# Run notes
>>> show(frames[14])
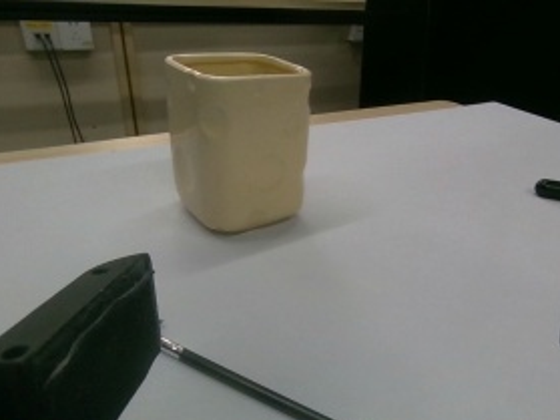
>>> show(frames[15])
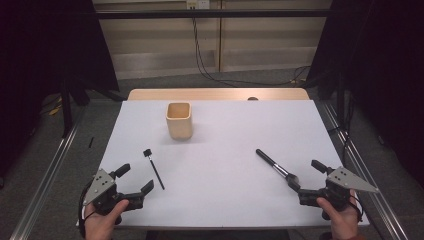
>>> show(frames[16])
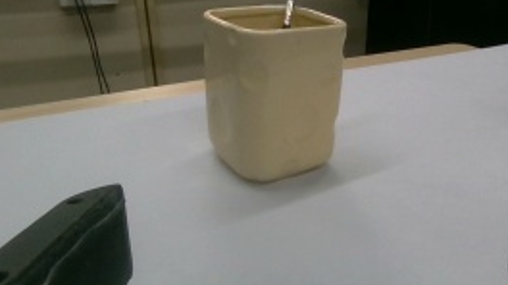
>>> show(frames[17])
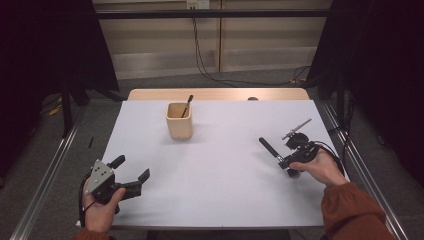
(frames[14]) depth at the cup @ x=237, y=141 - 27 centimeters
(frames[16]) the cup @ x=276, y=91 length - 14 centimeters
